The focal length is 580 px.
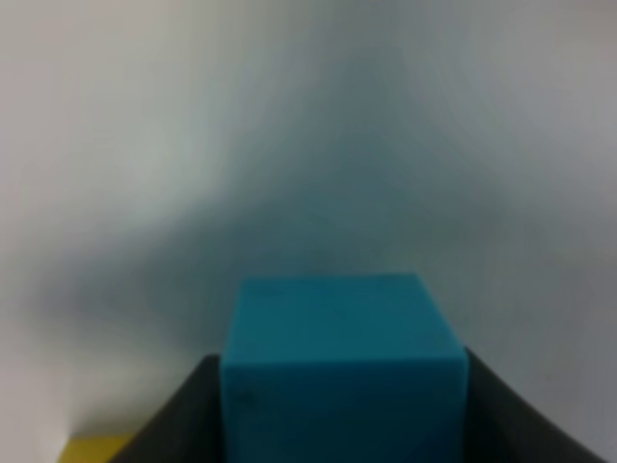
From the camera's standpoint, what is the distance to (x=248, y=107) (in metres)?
0.14

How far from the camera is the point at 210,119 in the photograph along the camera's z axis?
0.454ft

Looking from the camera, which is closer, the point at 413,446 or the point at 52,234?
the point at 413,446

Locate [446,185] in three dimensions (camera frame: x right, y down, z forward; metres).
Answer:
(0.034, -0.012, 0.142)

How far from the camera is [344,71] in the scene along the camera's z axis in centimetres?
13.6

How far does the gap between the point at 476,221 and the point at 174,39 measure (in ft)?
0.28

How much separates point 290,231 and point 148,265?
3.7 centimetres

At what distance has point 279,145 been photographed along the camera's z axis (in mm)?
139

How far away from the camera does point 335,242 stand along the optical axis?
0.14 metres

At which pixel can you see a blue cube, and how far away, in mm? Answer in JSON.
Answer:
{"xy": [342, 362], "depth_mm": 102}

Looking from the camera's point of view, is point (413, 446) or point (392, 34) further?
point (392, 34)

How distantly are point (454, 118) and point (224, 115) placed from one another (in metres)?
0.06

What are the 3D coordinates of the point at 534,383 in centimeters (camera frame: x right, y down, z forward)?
(6.0, 3.9, 15.3)

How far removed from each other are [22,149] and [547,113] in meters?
0.12

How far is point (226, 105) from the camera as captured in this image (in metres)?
0.14

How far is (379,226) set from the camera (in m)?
0.14

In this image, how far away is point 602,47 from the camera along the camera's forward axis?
0.13 metres
